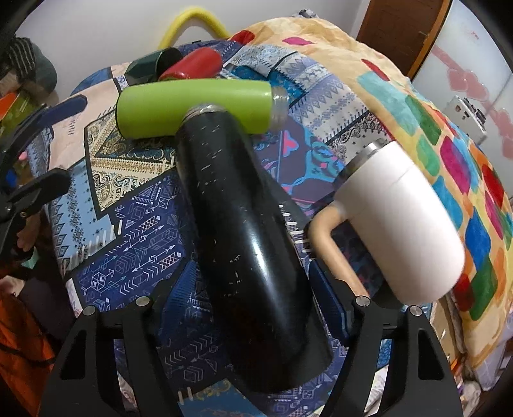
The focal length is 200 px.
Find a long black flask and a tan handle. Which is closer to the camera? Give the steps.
Long black flask: pixel (264, 307), depth: about 8.8 cm
Tan handle: pixel (330, 216), depth: about 15.5 cm
Comparison: 8.8 < 15.5
Closer: long black flask
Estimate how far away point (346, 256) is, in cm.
16.3
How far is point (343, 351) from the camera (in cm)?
12.8
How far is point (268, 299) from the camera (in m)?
0.089
